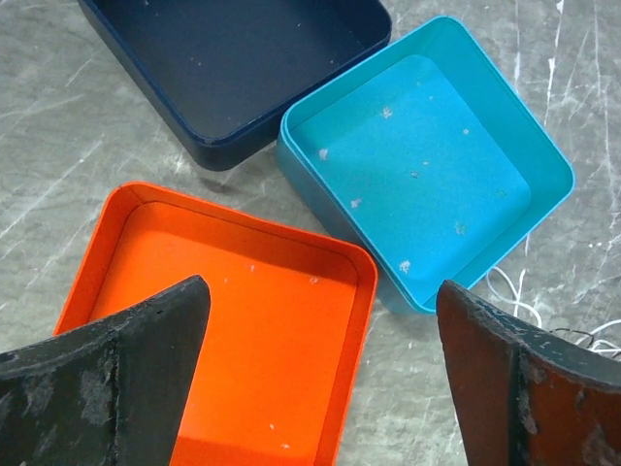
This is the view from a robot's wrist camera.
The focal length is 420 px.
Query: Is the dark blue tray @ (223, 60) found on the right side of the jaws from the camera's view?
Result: no
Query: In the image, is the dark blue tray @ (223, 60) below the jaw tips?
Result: no
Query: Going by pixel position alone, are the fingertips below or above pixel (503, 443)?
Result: above
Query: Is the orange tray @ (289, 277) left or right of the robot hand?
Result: left
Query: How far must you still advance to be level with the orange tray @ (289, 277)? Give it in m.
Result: roughly 0.103 m
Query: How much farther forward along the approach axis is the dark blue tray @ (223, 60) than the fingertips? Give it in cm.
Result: roughly 25.3 cm
